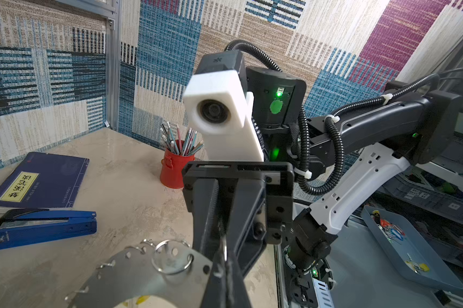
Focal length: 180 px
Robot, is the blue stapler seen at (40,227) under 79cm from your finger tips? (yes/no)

Yes

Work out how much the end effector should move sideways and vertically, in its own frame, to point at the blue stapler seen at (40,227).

Left by 33.2cm and down by 17.1cm

